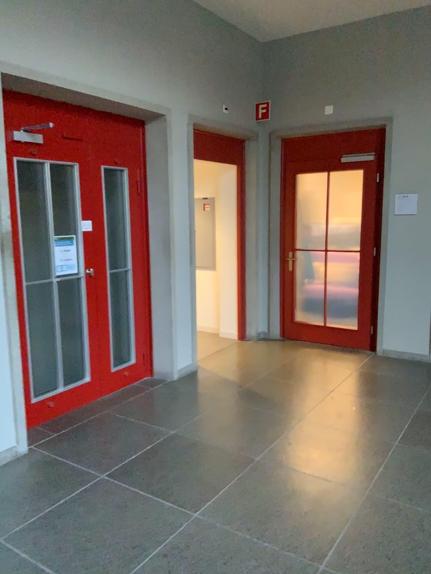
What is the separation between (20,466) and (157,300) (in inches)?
74.6

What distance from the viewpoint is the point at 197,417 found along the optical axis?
12.0 feet

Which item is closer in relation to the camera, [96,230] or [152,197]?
[96,230]

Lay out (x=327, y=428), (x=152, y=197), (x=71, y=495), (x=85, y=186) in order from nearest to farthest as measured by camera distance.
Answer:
(x=71, y=495) < (x=327, y=428) < (x=85, y=186) < (x=152, y=197)

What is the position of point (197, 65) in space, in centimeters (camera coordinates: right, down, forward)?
(-16, -206, 457)

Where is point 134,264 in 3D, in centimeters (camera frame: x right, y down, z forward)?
(-73, -15, 438)

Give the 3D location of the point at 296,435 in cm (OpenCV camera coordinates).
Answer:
(57, 108, 335)

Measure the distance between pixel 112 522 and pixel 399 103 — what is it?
4.49 meters

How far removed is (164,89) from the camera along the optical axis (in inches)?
163

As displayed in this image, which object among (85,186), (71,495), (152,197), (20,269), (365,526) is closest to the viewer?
(365,526)

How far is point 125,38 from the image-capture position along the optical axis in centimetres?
370

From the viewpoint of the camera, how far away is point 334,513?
8.14 feet

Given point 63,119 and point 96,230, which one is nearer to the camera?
point 63,119

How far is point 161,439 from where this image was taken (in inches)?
130

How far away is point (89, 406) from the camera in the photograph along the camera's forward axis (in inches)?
154

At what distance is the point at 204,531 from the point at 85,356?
1.97 metres

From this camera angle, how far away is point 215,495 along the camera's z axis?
265 centimetres

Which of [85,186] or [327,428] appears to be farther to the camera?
[85,186]

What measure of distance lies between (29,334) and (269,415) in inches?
74.2

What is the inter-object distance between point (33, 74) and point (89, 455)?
8.07 ft

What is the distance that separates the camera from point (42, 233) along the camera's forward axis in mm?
3498

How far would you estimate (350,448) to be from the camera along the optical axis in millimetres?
3148

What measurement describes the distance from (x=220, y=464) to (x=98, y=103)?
8.93ft
